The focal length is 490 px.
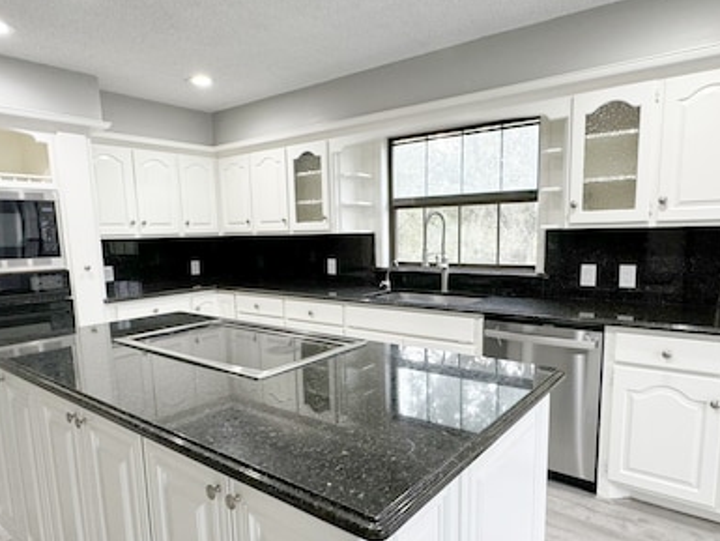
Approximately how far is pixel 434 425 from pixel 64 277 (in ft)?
10.2

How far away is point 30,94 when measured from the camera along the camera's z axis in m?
3.25

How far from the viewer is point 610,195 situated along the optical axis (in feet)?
8.34

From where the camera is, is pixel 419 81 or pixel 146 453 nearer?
pixel 146 453

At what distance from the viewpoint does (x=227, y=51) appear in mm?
3167

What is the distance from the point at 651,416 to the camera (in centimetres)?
220

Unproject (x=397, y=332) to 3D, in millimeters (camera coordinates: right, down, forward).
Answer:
(243, 405, 3108)

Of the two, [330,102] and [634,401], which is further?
[330,102]

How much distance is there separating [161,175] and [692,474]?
415 centimetres

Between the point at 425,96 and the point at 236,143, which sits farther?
the point at 236,143

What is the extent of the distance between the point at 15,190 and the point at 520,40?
10.3 ft

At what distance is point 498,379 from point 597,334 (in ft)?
3.80

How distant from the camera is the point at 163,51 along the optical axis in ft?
10.3

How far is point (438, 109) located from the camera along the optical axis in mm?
3129

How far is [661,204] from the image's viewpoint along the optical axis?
235 centimetres

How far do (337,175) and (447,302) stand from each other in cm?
134

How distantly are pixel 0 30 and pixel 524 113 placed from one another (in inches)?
114

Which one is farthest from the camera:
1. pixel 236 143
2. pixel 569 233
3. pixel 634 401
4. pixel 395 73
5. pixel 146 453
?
pixel 236 143

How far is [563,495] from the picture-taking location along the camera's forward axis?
96.8 inches

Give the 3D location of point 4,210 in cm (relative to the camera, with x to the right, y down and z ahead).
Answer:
(-216, -35, 306)

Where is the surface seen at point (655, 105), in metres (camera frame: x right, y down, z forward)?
(1.40, -0.77, 2.36)

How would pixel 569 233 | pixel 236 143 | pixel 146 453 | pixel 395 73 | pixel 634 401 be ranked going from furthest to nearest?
pixel 236 143, pixel 395 73, pixel 569 233, pixel 634 401, pixel 146 453

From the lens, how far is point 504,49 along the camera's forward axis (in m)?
2.92
